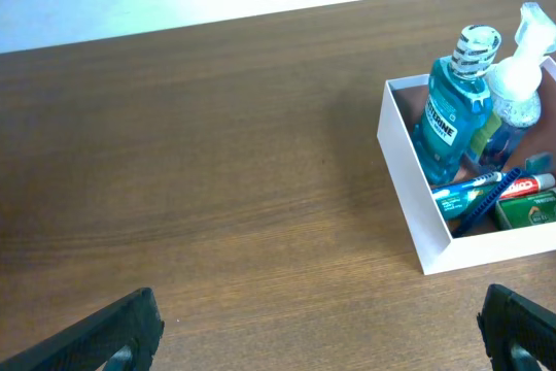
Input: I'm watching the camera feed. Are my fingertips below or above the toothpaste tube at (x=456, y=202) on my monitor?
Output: Below.
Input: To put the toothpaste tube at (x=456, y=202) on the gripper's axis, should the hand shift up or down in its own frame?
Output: Down.
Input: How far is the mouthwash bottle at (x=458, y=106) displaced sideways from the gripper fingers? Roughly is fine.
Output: Right by 0.12 m.
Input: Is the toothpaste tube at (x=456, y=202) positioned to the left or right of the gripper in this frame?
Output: Right.
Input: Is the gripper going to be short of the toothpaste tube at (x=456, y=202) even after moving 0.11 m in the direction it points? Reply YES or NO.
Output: YES.
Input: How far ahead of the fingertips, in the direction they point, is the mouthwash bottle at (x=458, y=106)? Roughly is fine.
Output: 0.23 m.
